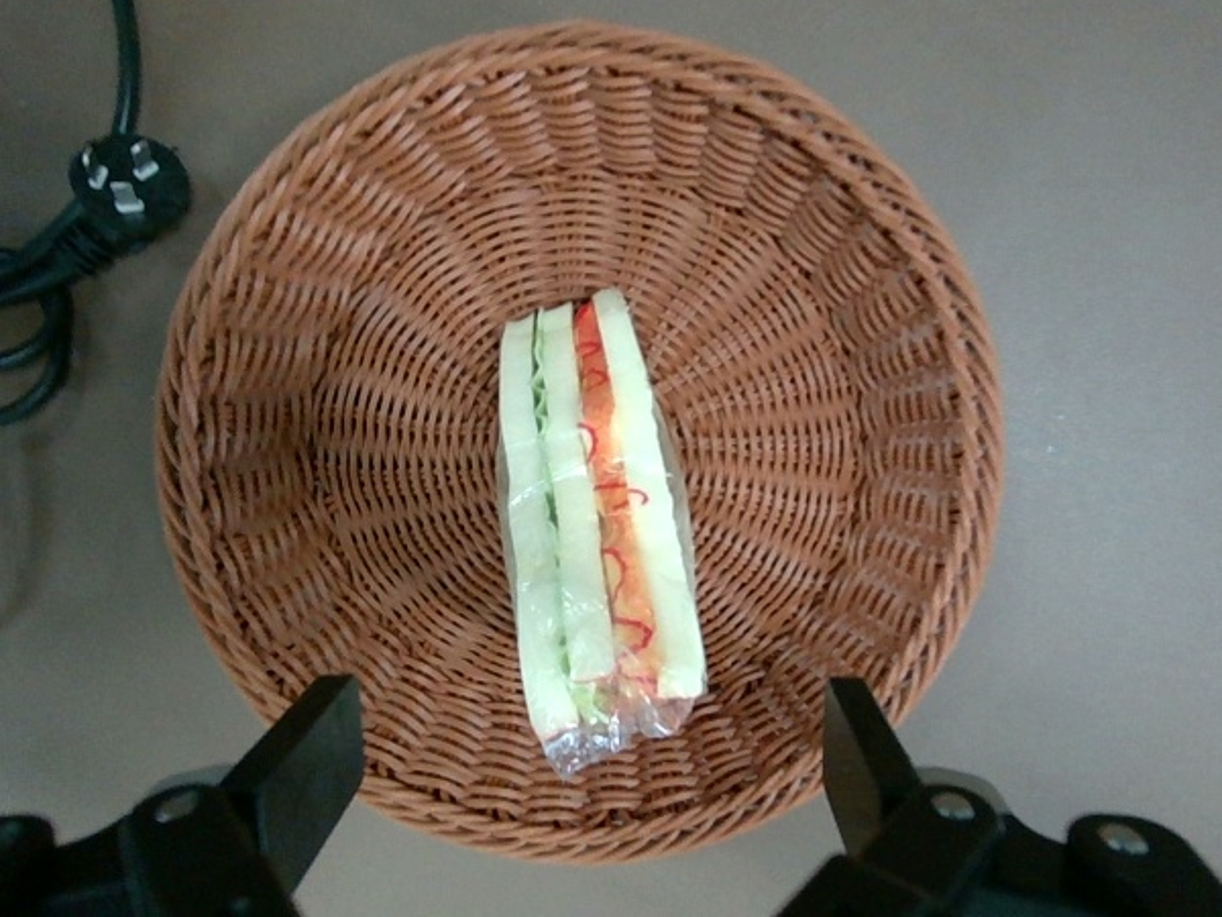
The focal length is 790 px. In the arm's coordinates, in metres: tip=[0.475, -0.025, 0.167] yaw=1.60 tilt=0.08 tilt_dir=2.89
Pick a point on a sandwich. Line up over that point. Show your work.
Sandwich: at (595, 530)
Where the gripper would land: (607, 612)
Gap right in the picture ≈ -0.003 m
Gap up in the picture ≈ 0.019 m
Picture right, in the arm's axes = (cos(yaw), sin(yaw)) = (cos(1.60), sin(1.60)) = (-0.029, 1.000)
Picture up, in the arm's axes = (-sin(yaw), cos(yaw)) = (-1.000, -0.029)
Move = gap right × picture right + gap up × picture up = -0.003 × (-0.029, 1.000) + 0.019 × (-1.000, -0.029) = (-0.019, -0.004) m
Target = tip + move = (0.475, -0.025) + (-0.019, -0.004) = (0.456, -0.029) m
Distance to move = √((-0.019)² + (-0.004)²) = 0.019 m
Lined up already (within 0.02 m)? 0.019 < 0.02, so yes
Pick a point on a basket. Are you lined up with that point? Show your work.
Basket: at (306, 306)
Where the gripper would land: (607, 612)
Gap right in the picture ≈ -0.112 m
Gap up in the picture ≈ 0.091 m
Picture right, in the arm's axes = (cos(yaw), sin(yaw)) = (cos(1.60), sin(1.60)) = (-0.029, 1.000)
Picture up, in the arm's axes = (-sin(yaw), cos(yaw)) = (-1.000, -0.029)
Move = gap right × picture right + gap up × picture up = -0.112 × (-0.029, 1.000) + 0.091 × (-1.000, -0.029) = (-0.088, -0.115) m
Target = tip + move = (0.475, -0.025) + (-0.088, -0.115) = (0.387, -0.140) m
Distance to move = √((-0.088)² + (-0.115)²) = 0.145 m
Lined up (within 0.02 m)? 0.145 ≥ 0.02, so no
